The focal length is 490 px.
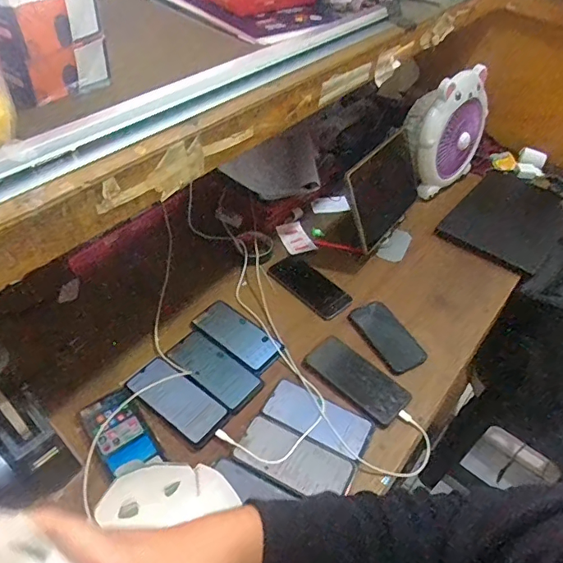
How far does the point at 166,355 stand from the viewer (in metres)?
0.790

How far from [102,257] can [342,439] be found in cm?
48.0

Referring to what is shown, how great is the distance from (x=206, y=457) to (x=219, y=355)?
168mm

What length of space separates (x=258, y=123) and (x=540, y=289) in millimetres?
677

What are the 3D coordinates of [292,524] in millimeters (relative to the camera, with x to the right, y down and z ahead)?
(8, 182, 365)

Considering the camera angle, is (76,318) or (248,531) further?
(76,318)

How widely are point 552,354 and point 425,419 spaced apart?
504 millimetres

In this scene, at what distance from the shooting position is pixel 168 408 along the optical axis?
72.6cm

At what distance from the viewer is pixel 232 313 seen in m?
0.864

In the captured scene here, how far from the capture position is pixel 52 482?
63.2 cm

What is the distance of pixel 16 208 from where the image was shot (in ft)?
1.416

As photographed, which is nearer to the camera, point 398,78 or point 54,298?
point 54,298

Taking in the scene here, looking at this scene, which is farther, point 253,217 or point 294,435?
point 253,217

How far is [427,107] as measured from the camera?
41.19 inches

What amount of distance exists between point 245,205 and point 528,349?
0.709 metres

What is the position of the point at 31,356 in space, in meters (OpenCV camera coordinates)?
(-0.375, 0.113, 0.732)

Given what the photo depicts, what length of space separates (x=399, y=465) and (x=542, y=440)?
645 mm

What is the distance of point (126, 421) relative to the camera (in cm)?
71.0

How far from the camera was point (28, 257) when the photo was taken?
45.0 centimetres

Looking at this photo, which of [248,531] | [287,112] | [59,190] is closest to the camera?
[248,531]

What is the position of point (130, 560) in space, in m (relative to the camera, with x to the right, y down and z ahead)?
(-0.082, 0.152, 0.265)

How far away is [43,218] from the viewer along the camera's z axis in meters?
0.450

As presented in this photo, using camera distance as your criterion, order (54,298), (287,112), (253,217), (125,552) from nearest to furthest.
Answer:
(125,552), (287,112), (54,298), (253,217)
